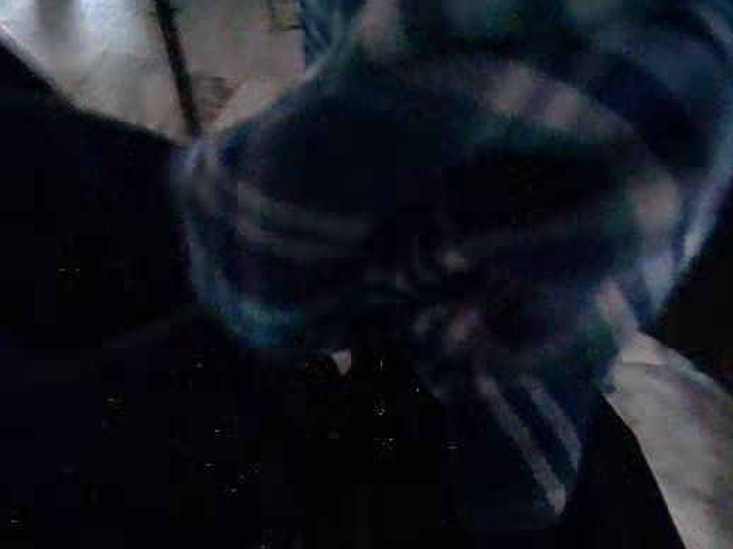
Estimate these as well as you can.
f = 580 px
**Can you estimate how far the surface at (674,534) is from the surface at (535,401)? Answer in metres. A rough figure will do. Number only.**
0.02

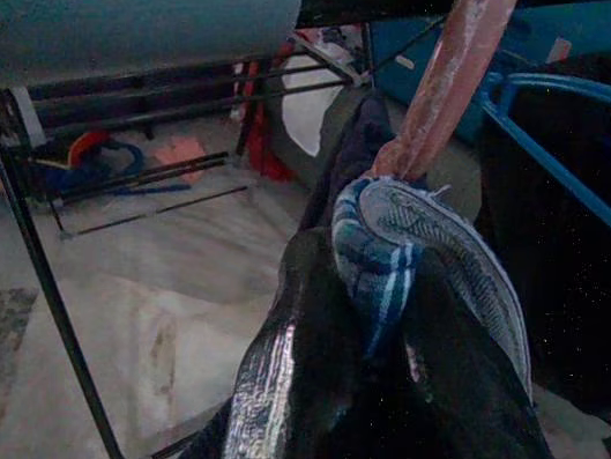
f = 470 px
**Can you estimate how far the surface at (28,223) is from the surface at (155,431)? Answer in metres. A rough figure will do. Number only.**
0.42

